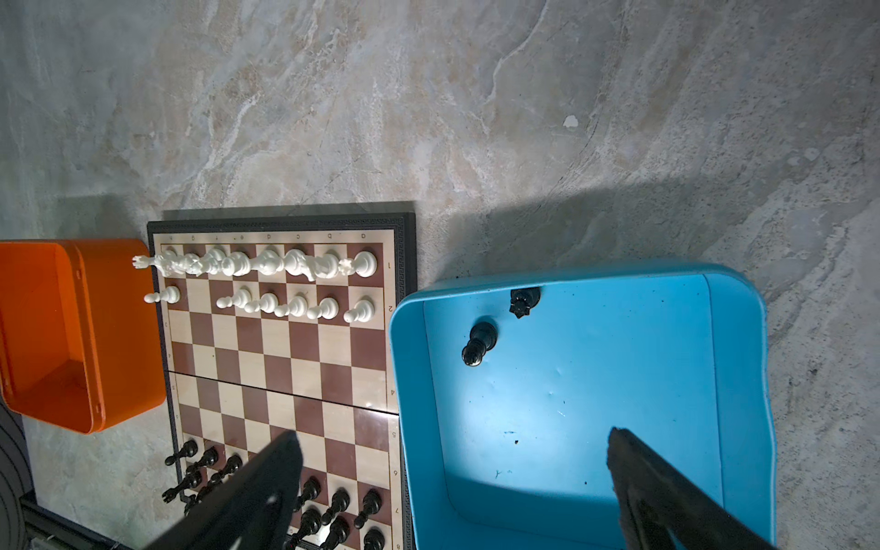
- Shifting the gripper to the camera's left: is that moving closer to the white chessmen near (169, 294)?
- yes
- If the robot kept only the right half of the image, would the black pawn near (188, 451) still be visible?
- no
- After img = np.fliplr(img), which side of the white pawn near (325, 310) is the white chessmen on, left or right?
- right
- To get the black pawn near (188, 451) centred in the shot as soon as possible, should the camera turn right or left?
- left
